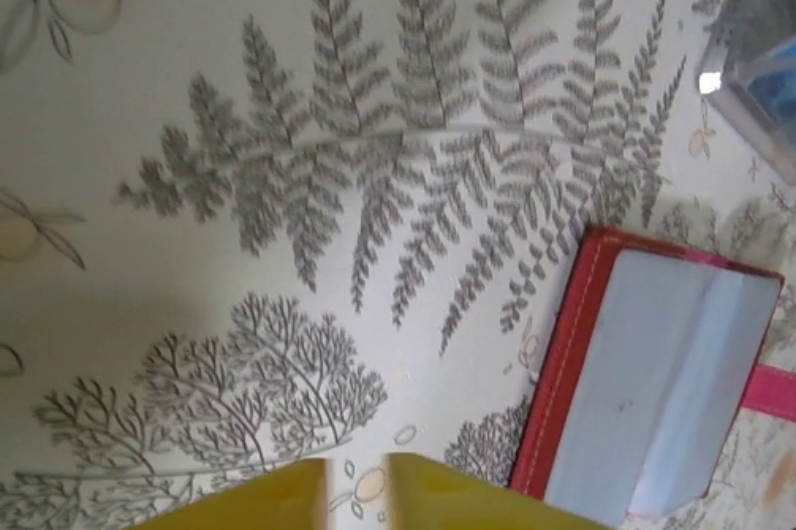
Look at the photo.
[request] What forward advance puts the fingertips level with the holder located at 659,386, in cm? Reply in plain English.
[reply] Only counting the approach direction, the holder located at 659,386 is forward of the fingertip plane by 9.6 centimeters.
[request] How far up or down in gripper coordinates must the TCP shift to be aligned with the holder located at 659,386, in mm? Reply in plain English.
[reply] The up/down move of the end effector in its own frame that lines it up with the holder located at 659,386 is 55 millimeters down.
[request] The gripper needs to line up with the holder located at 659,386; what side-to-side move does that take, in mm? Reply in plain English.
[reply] The lateral shift required before the jaws line up with the holder located at 659,386 is 102 millimeters right.
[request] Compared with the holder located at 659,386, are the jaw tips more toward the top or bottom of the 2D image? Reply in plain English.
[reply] The jaw tips are nearer the bottom of the 2D image than the holder located at 659,386.
